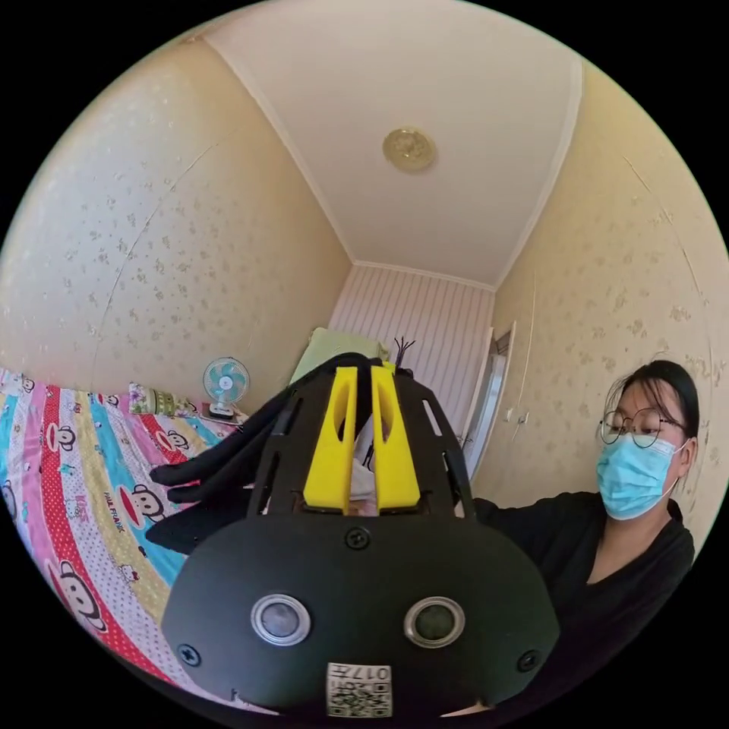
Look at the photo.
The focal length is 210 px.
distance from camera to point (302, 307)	2.209 m.
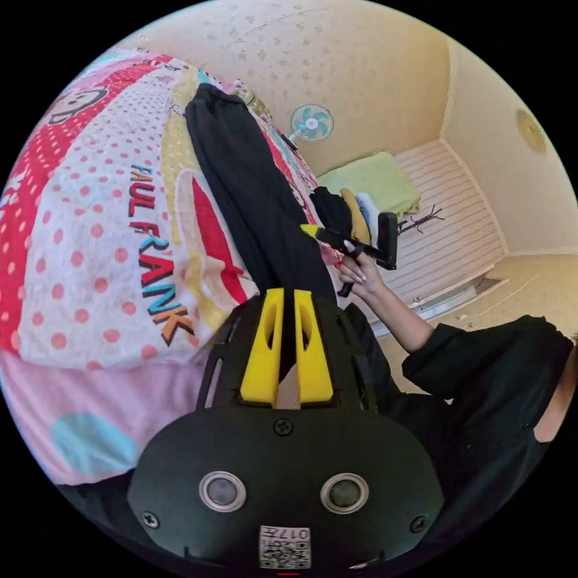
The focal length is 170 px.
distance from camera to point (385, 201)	1.680 m.
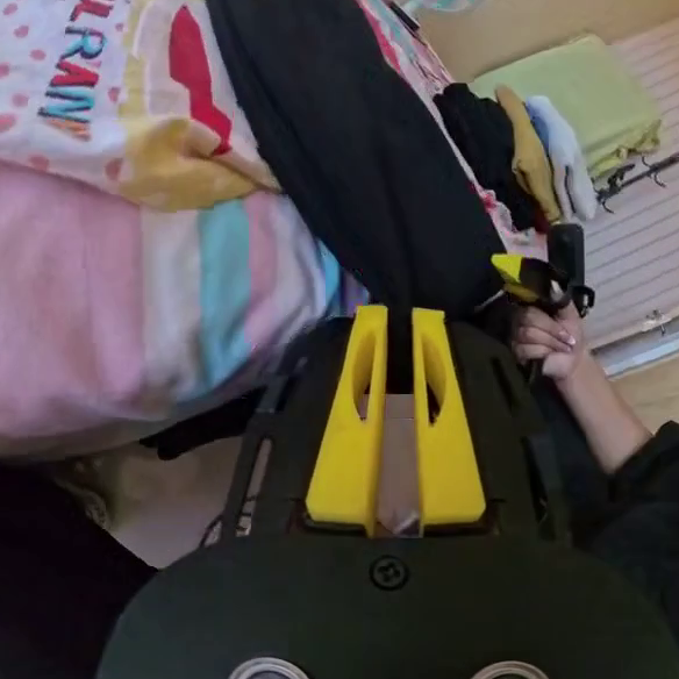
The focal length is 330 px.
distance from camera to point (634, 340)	1.350 m.
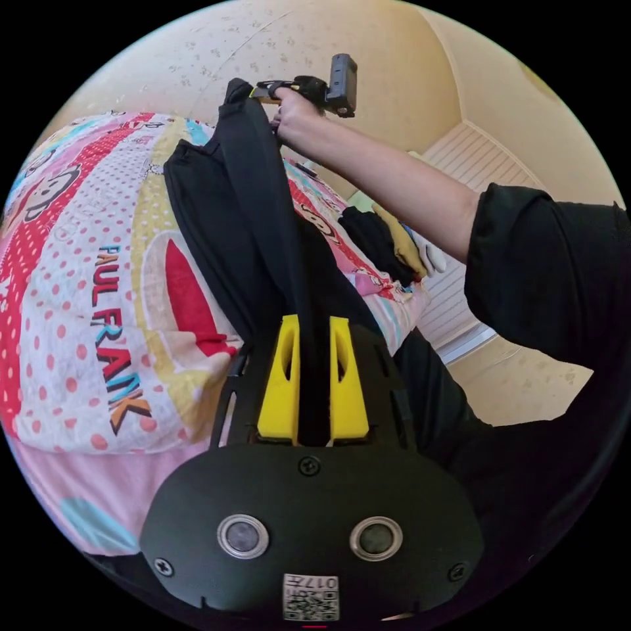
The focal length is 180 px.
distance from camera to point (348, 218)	0.723 m.
